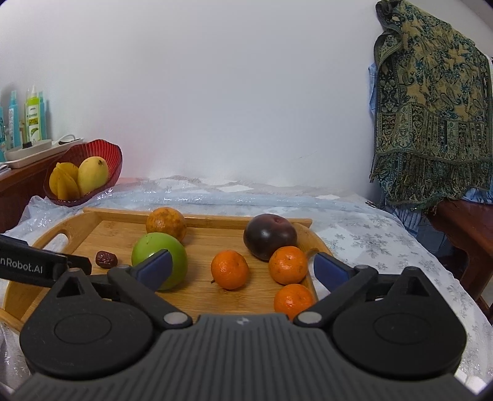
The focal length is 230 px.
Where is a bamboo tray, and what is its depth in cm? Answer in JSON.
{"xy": [221, 235], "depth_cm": 32.1}
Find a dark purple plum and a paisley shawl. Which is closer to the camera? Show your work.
Dark purple plum: at (270, 235), depth ≈ 25.7 cm
Paisley shawl: at (431, 123), depth ≈ 47.6 cm
Depths: 25.7 < 47.6
Closer to the camera: dark purple plum
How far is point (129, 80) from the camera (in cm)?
56.6
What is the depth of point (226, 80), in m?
0.573
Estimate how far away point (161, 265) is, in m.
0.114
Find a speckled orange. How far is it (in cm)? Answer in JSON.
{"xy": [166, 223], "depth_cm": 26.5}
